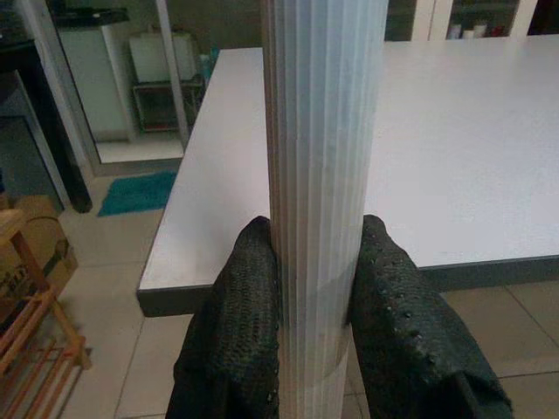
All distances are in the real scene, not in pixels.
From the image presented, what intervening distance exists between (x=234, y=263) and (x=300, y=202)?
2.0 centimetres

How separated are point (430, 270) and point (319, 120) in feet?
0.44

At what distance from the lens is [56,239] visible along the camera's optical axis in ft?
3.63

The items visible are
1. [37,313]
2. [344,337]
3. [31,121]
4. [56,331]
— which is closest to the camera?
[344,337]

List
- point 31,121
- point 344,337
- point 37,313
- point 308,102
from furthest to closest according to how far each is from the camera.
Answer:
1. point 31,121
2. point 37,313
3. point 344,337
4. point 308,102

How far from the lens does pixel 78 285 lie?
1146 mm

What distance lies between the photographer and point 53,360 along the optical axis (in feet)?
2.97

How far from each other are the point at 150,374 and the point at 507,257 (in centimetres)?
91.9

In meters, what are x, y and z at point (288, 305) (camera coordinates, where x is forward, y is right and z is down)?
(0.084, 0.002, 0.024)

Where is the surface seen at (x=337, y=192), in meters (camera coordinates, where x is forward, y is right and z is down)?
(0.067, 0.011, -0.003)

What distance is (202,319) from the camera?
6.2cm

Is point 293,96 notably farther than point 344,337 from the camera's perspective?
No

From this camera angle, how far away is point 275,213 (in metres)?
0.07

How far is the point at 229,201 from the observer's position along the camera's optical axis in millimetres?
226

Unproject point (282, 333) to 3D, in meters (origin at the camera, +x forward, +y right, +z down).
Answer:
(0.090, 0.001, 0.032)

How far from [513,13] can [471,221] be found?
4.523ft

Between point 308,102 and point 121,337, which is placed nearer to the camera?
point 308,102

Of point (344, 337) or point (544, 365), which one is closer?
point (344, 337)

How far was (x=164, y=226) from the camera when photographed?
206mm

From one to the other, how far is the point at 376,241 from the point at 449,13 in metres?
1.38

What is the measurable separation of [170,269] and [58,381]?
2.873ft

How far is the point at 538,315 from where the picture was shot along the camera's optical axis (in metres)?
0.96

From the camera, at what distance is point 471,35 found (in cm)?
124.1
